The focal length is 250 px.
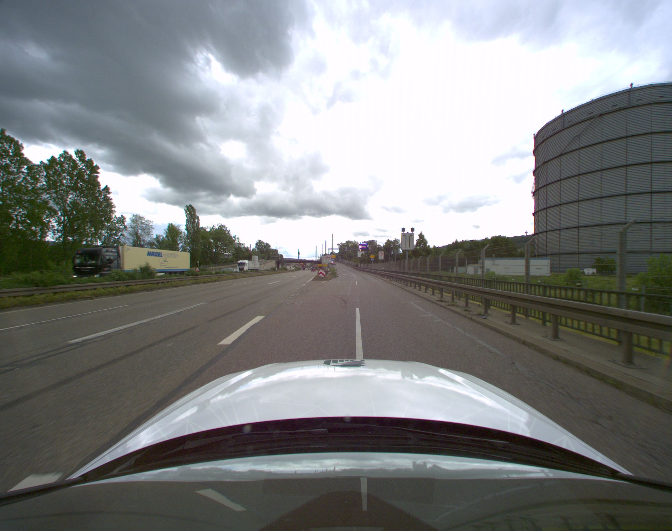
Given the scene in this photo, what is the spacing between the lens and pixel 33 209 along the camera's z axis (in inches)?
1302

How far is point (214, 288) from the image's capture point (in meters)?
19.3

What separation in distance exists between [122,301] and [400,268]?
23.5m

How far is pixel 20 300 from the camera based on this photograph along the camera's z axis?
1015 cm

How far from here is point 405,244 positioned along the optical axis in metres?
25.3

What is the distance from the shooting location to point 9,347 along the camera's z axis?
16.3 ft

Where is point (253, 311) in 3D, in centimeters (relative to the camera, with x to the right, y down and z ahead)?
(-303, 162, 876)

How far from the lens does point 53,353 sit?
4.60 m

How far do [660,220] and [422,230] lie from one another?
23929 millimetres

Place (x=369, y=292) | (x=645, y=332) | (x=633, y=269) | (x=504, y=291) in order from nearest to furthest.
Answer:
1. (x=645, y=332)
2. (x=633, y=269)
3. (x=504, y=291)
4. (x=369, y=292)

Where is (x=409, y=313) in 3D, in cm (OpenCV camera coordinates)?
(225, 158, 823)

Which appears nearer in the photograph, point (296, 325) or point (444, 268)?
point (296, 325)

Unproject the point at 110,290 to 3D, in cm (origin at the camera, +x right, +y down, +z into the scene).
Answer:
(-1319, 152, 1441)

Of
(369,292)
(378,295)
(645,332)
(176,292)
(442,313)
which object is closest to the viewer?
(645,332)

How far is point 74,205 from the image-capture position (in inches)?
1462

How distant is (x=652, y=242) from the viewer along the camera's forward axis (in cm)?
416

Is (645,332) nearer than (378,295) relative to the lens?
Yes

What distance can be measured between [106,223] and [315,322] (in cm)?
5290

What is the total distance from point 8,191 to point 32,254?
13832 mm

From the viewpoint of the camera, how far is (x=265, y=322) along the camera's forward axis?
687 cm

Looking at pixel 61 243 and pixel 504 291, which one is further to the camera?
pixel 61 243

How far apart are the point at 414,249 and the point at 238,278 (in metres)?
24.5

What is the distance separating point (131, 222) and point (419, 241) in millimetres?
60095
